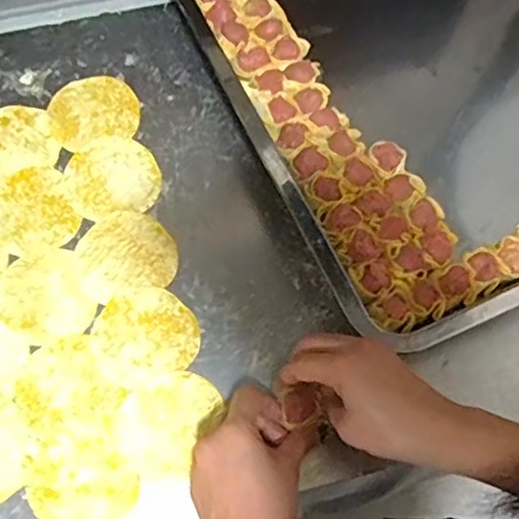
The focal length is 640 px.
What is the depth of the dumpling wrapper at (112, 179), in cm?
56.8
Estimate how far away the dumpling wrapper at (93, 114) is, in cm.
58.9
